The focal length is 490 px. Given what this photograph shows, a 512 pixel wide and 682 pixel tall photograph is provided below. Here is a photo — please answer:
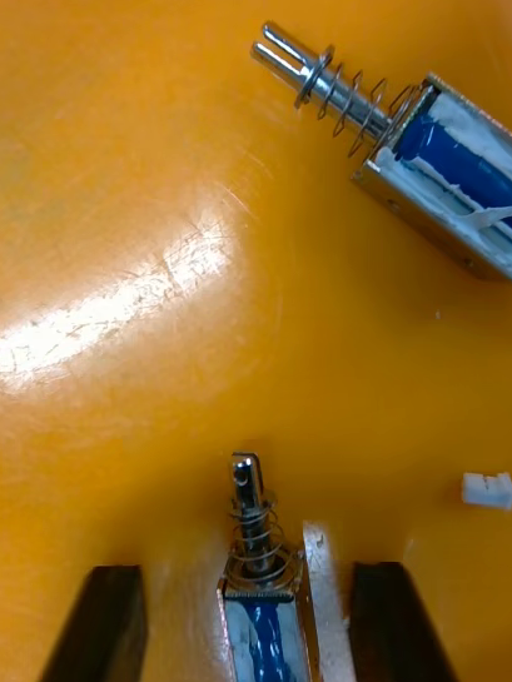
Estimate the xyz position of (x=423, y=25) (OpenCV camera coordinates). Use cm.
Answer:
(2.7, -5.1, 8.0)

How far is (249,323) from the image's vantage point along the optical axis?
90mm

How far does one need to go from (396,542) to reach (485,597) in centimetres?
2.4

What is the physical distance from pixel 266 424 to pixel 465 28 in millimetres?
76

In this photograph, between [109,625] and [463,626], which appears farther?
[463,626]

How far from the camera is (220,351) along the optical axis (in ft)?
0.300

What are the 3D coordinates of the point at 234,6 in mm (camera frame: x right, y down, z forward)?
(-3, -54, 79)

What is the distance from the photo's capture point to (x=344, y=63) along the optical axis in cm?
8.1

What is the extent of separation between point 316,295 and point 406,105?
3.3 cm

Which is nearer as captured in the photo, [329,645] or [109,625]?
[109,625]

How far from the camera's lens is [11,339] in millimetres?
91

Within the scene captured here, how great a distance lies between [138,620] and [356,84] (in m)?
0.104

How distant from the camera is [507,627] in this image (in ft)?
0.342

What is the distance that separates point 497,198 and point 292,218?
0.032 metres

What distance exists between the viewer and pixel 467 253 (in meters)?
0.077

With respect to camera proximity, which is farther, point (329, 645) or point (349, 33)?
point (329, 645)

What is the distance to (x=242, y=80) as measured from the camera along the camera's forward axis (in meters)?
0.082

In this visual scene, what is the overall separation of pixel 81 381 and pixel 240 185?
47mm

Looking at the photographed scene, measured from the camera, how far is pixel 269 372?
9.2cm

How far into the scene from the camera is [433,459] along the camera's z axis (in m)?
0.096

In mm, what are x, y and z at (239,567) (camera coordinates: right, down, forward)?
(-3, 43, 93)
